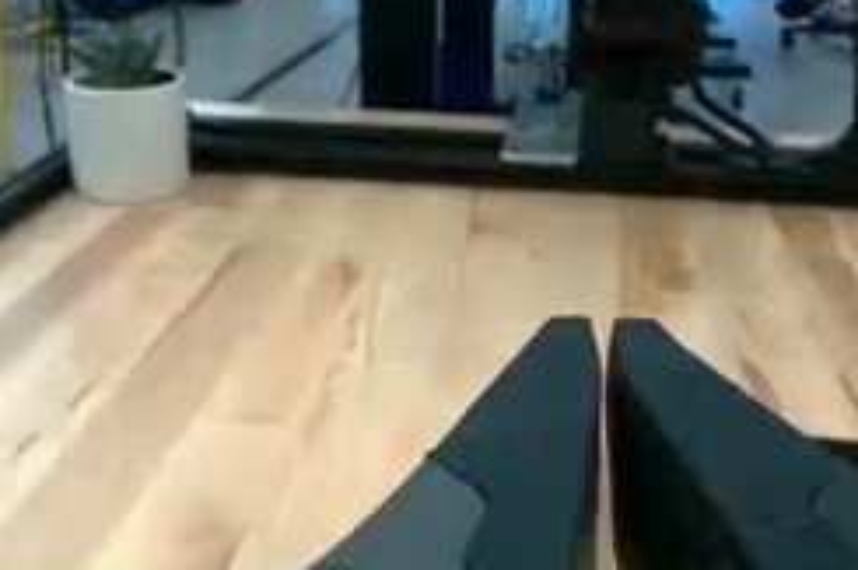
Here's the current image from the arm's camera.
- the small potted plant grip opening: 7.2 cm.
- the small potted plant camera distance: 71.5 cm.
- the small potted plant tip-to-tip length: 11.3 cm.
